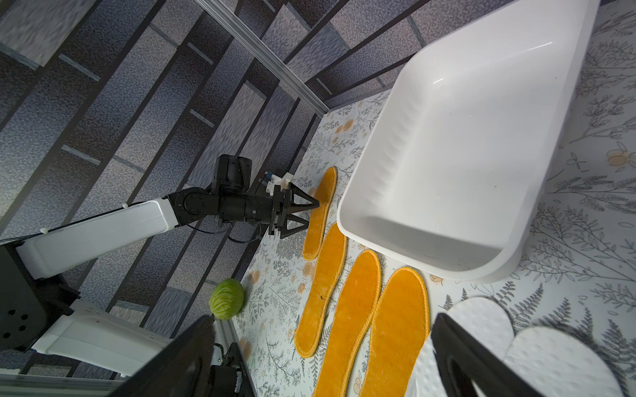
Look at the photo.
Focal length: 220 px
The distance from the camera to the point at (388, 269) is 339 millimetres.
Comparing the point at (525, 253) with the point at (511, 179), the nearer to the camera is the point at (525, 253).
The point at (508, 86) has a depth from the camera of 317 millimetres.
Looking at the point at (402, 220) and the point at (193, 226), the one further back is the point at (193, 226).
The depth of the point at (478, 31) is 337 millimetres.
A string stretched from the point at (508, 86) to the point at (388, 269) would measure 301 millimetres.
